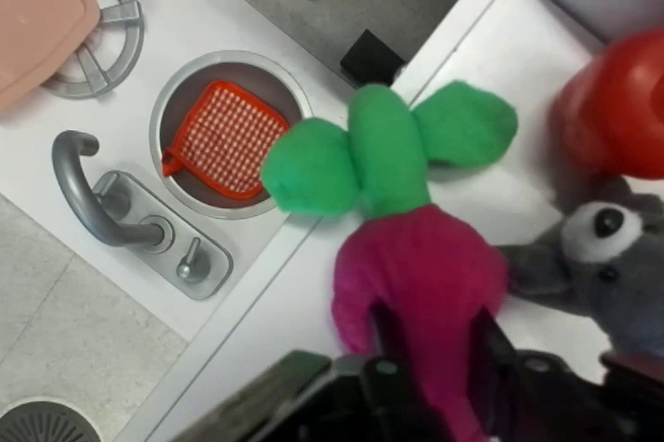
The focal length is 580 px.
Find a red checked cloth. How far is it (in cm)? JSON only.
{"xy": [232, 128], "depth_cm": 61.1}
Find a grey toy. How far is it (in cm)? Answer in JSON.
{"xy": [635, 269], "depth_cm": 14.4}
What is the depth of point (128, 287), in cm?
59.1
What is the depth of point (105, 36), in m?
0.57
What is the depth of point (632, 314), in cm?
14.5
